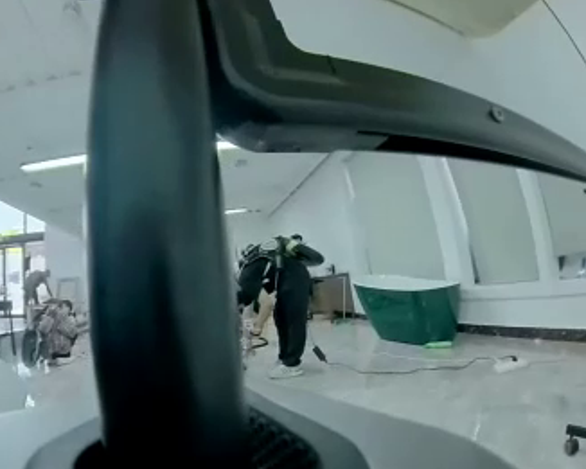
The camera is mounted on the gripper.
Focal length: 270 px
### How far off is pixel (378, 221) from whoever took this picture?
Pixel (378, 221) sits about 3.58 meters away.

### Which is at less depth: pixel (398, 279) or the green bin at (412, 308)?
The green bin at (412, 308).

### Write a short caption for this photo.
People in a bright white room

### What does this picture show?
Behind a large dark frame close to the camera, a bright room with a shiny floor has a person in dark clothes standing and bending over, other people at the left, and a green tub-like container near the wall.

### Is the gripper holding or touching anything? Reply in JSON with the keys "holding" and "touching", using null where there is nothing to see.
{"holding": null, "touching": null}

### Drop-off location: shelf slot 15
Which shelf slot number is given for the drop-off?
The drop-off is shelf slot 15.

### Depth to pixel (53, 340), please.
Maybe 1.94 meters.

### At what distance from the camera does pixel (342, 394) appear?
About 1.53 meters from the camera.

